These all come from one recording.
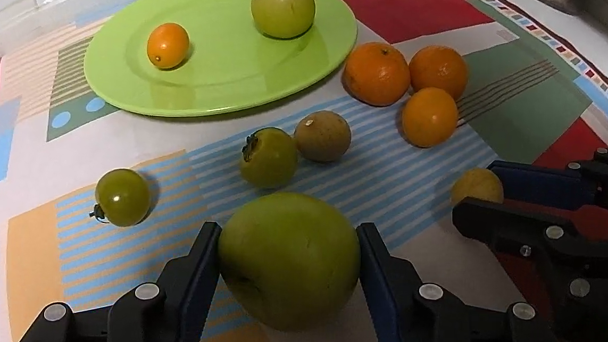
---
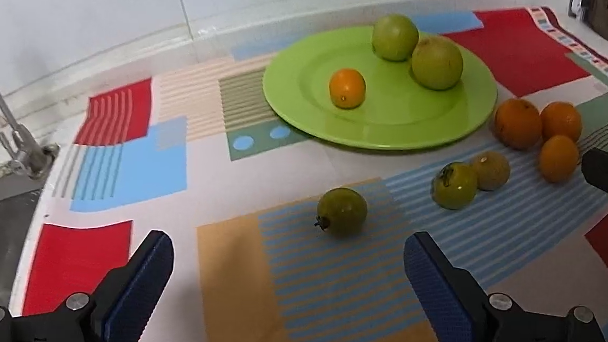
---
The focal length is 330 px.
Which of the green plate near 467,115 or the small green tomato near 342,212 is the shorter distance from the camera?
the small green tomato

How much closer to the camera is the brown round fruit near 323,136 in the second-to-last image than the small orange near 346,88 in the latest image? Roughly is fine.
99 mm

